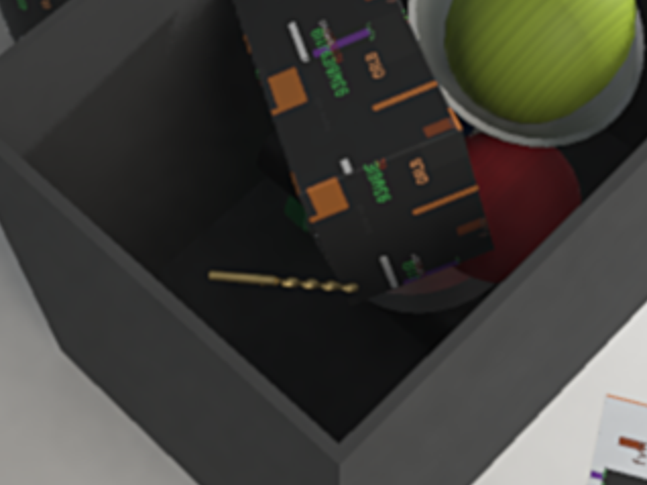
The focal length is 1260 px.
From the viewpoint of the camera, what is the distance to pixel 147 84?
21.40 inches

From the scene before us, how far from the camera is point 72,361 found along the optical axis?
2.102 ft

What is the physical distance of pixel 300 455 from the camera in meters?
0.413

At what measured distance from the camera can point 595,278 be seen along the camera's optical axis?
504 mm

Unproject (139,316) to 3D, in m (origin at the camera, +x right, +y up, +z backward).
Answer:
(-0.067, -0.027, -0.451)

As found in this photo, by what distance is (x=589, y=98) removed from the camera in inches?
19.84

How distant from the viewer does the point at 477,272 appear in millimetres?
536

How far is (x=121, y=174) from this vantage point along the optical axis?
1.879ft

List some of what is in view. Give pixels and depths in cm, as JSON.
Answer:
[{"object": "box", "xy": [361, 117], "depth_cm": 46.0}]

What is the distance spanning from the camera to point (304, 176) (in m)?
0.451
